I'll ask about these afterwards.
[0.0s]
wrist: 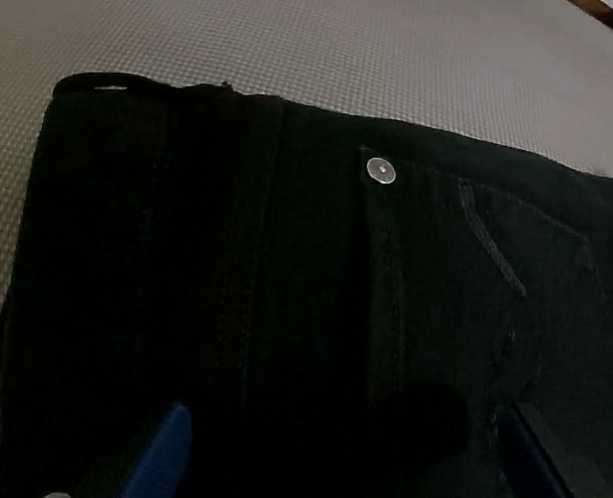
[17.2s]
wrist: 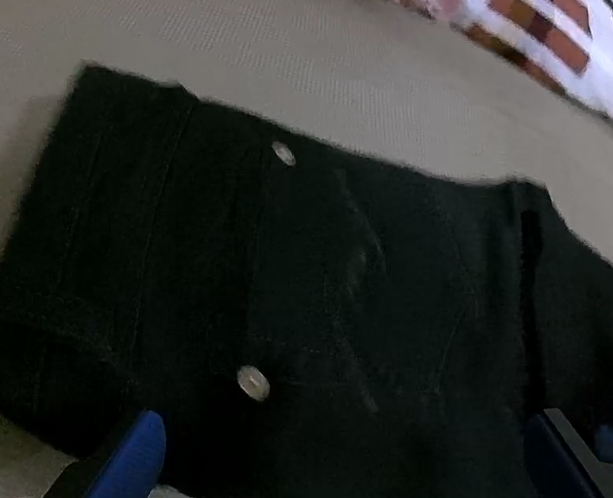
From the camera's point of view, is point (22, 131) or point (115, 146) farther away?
point (22, 131)
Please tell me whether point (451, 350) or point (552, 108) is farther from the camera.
point (552, 108)
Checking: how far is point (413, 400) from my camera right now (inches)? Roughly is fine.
8
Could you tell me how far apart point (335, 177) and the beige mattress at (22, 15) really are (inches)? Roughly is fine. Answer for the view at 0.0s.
7
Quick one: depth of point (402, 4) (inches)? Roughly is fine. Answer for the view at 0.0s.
11
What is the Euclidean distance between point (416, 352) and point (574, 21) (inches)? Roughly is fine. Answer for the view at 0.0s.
16
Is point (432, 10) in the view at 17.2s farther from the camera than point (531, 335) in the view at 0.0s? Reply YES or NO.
YES
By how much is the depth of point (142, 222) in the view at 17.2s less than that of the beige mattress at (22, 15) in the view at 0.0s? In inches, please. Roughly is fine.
1
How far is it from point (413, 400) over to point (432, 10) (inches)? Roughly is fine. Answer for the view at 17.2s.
17
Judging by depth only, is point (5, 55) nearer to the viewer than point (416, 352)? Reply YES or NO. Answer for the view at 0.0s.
NO
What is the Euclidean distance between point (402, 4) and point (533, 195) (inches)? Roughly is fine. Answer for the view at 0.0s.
7
